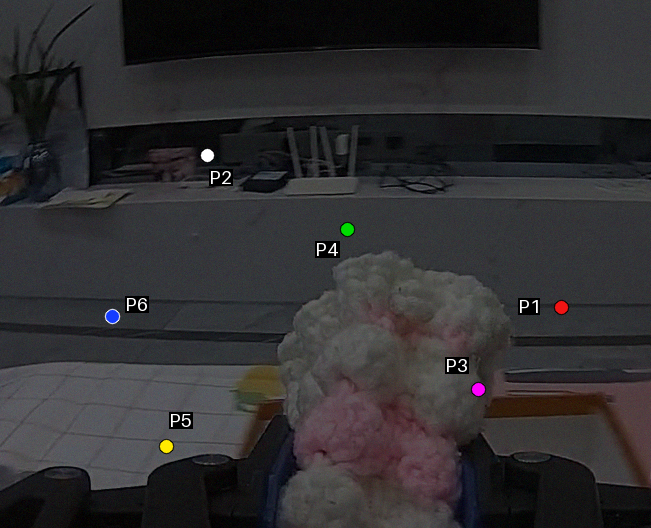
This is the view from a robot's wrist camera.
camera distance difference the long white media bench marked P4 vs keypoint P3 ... 1.7 m
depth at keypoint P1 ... 1.8 m
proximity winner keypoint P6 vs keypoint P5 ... keypoint P5
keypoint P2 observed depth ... 2.1 m
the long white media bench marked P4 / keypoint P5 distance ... 1.3 m
